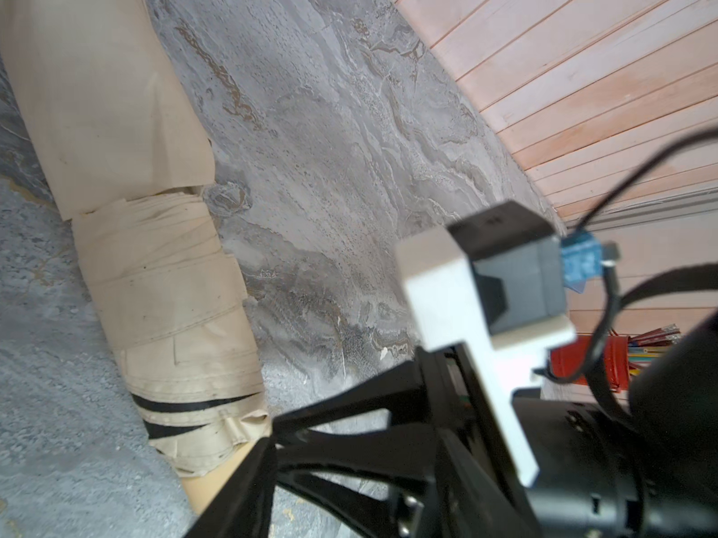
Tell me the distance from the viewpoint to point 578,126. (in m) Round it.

It's roughly 0.54 meters from the lens.

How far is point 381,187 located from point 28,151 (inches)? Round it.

Roughly 10 inches in a straight line.

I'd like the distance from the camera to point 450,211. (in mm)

About 396 millimeters.

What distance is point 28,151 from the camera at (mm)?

144 millimeters, roughly.

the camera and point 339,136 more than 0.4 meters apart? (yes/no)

No.

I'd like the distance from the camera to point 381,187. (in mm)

310 millimeters, roughly.

